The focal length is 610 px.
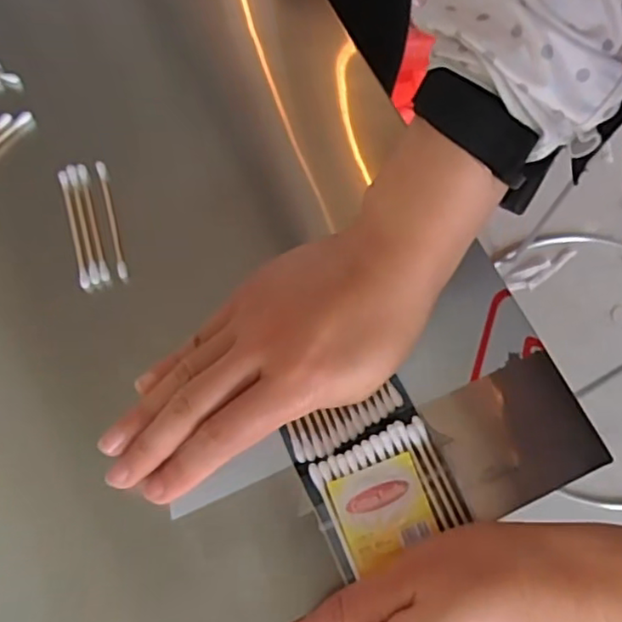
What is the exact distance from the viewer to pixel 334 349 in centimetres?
25.1

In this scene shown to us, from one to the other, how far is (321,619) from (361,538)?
0.036 metres

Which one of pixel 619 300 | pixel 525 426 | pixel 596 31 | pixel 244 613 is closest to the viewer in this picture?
pixel 596 31

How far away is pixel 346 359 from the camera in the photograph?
0.253 meters

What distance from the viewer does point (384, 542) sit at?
0.262m

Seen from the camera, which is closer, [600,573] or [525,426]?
[600,573]

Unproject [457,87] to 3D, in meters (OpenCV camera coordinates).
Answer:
(0.058, -0.089, 0.242)

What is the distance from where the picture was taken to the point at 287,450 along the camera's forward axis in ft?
0.915

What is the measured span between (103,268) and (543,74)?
22.0cm

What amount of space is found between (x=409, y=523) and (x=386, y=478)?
21 millimetres

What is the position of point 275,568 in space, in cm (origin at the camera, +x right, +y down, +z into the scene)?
(-1.5, 11.2, 26.4)

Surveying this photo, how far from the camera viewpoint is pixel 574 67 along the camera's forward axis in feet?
0.730

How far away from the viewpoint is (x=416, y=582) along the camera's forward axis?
0.775 feet

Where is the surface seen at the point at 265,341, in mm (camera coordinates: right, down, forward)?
(-19, 13, 257)

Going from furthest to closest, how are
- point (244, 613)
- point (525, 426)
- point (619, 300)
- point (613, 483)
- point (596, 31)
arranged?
point (619, 300), point (613, 483), point (525, 426), point (244, 613), point (596, 31)

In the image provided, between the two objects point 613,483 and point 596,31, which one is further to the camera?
point 613,483

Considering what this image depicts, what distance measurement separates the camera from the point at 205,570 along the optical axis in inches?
10.38

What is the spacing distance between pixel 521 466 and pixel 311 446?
0.097 m

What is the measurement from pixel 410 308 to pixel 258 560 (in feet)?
0.423

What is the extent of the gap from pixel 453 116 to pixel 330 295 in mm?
88

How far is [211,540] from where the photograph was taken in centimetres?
26.8

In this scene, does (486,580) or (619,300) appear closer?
(486,580)

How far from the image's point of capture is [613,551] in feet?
0.746
